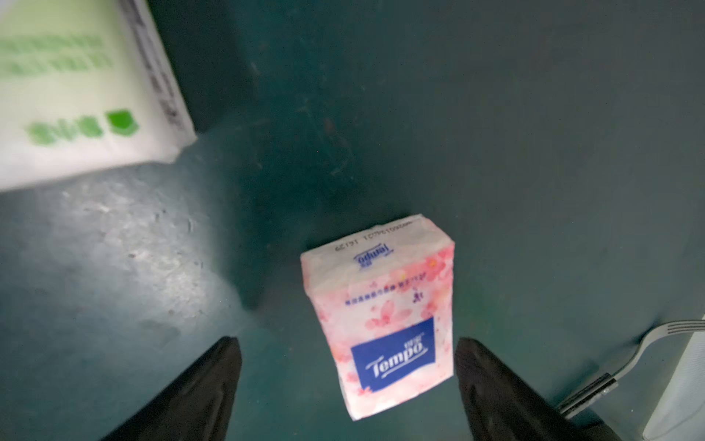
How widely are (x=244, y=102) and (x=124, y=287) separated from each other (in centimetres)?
7.6

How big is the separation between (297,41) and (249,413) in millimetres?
160

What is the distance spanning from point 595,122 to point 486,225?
0.065 meters

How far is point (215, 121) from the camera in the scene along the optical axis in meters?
0.077

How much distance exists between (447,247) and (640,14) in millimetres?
121

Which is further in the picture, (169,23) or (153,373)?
(153,373)

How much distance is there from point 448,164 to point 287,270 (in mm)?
78

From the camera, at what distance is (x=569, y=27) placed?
0.093 metres

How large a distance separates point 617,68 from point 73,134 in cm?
18.4

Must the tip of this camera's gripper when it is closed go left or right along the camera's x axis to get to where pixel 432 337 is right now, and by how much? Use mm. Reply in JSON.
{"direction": "right", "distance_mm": 31}

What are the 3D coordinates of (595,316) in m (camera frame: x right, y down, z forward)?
(0.179, 0.069, 0.180)

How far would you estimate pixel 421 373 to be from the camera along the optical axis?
0.325ft

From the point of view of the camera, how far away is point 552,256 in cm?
14.2

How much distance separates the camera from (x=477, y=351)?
8.3 centimetres

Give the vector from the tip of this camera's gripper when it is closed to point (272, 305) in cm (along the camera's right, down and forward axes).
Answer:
(-3.4, -1.4, 1.2)

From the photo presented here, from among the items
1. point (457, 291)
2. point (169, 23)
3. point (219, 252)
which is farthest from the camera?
point (457, 291)

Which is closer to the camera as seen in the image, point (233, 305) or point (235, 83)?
point (235, 83)

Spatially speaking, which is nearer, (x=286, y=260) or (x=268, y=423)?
(x=286, y=260)

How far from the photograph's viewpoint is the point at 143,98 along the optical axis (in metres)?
0.051

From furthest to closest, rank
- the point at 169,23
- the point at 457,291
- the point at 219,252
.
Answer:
the point at 457,291
the point at 219,252
the point at 169,23

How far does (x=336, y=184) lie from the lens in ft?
0.309

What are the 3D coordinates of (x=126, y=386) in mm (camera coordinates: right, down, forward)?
(-95, 68, 104)

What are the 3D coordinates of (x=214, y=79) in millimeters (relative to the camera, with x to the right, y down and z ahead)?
(-40, -37, 73)

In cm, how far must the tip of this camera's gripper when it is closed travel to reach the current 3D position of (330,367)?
4.4

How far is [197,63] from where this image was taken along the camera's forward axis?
0.070 metres

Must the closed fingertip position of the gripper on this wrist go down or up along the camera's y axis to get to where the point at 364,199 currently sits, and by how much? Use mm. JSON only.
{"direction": "up", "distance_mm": 56}

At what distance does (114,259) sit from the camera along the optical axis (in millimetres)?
84
